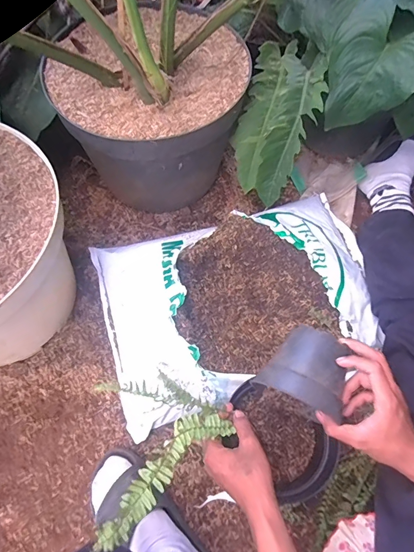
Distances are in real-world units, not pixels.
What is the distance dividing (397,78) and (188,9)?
17.95 inches

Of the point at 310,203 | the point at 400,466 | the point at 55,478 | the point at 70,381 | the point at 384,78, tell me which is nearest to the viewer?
the point at 400,466

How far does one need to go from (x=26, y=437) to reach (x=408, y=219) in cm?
83.2

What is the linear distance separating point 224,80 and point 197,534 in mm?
765

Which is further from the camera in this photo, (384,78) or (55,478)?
(55,478)

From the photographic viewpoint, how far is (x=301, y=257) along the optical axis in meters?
0.682

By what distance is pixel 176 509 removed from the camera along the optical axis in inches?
23.29

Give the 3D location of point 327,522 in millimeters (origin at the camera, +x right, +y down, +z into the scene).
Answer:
(194, 396, 588)

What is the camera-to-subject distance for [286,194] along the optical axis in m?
0.890

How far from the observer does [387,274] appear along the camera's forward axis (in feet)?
2.194

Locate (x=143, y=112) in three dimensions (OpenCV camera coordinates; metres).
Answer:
(-0.108, -0.278, 0.615)

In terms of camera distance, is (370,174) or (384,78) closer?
(384,78)

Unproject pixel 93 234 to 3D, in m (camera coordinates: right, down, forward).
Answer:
(-0.259, -0.095, 0.831)

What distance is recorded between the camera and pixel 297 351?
47.8 cm

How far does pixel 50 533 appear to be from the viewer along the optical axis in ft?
1.893

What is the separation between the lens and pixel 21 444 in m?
0.634

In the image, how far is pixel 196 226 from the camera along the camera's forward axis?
83.4 cm

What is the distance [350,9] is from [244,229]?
15.11 inches

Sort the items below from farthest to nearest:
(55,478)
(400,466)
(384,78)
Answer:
(55,478)
(384,78)
(400,466)

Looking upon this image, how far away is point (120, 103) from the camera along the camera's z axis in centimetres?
61.7

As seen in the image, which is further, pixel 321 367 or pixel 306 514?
pixel 306 514

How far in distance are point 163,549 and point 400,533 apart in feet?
0.971

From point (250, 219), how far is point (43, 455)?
22.16 inches
